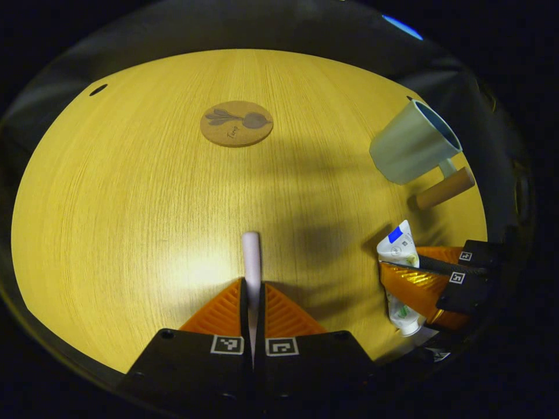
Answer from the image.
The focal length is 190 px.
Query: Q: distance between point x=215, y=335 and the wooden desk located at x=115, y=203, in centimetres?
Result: 17.4 centimeters
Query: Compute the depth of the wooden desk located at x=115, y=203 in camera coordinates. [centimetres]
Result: 13.7 centimeters
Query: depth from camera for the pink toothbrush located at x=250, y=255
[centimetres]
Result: 14.8 centimeters
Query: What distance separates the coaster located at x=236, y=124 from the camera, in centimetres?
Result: 19.4 centimeters
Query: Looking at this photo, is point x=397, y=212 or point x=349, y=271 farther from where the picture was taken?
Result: point x=397, y=212
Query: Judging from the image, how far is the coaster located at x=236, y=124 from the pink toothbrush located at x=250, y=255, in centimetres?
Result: 16.7 centimeters
